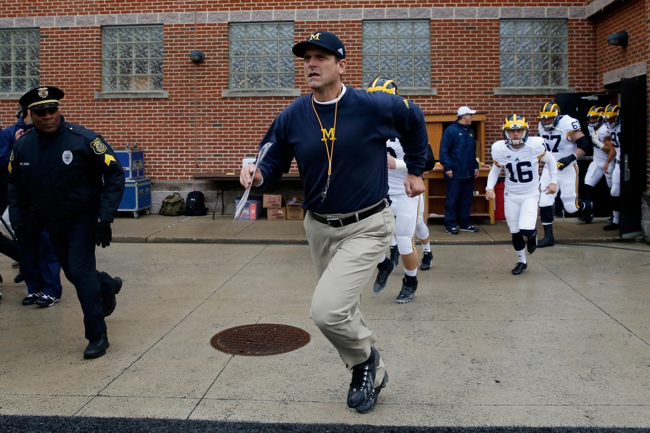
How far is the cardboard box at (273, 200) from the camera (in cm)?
1278.9
